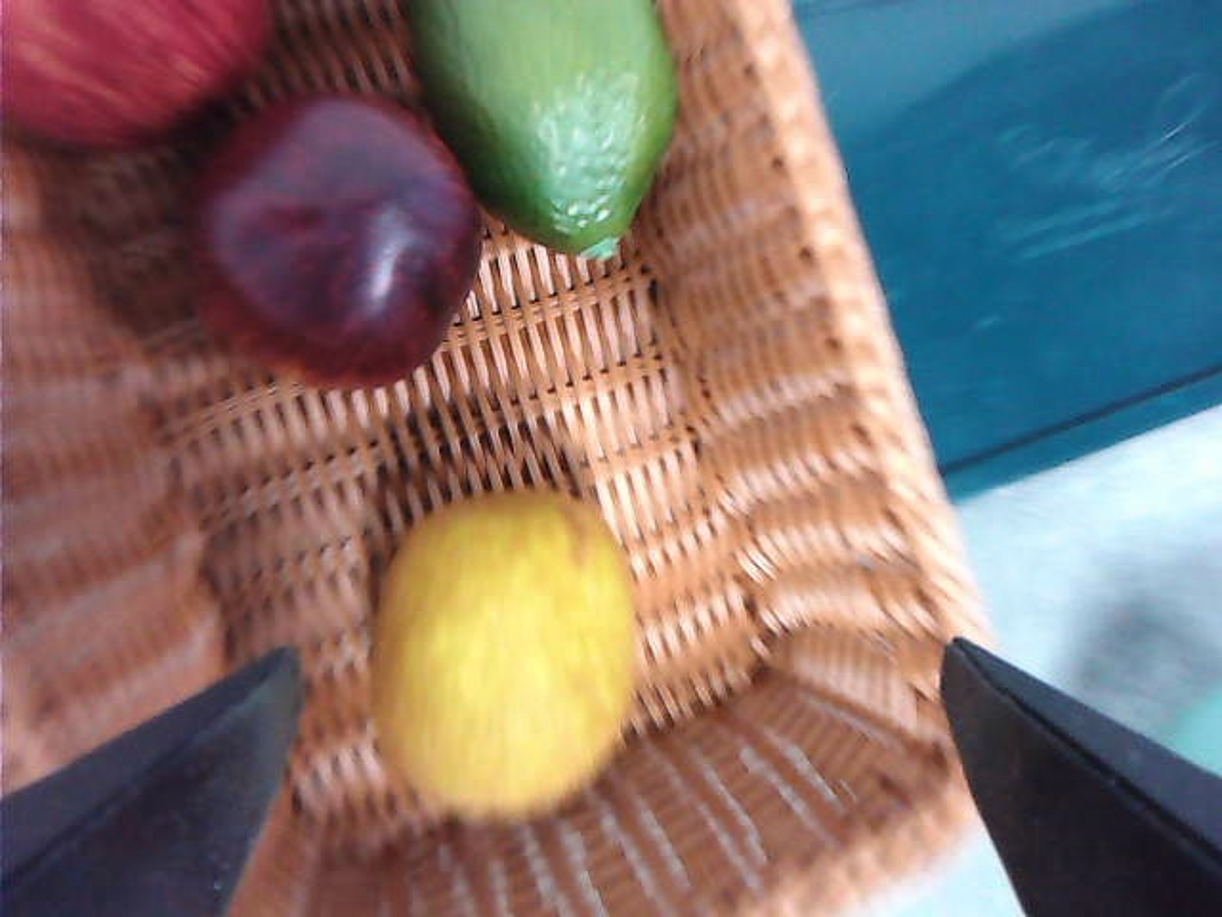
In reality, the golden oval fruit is 5.9 cm wide.
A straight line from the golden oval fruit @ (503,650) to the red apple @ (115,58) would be 13.4 cm long.
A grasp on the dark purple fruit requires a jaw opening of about 5.5 cm.
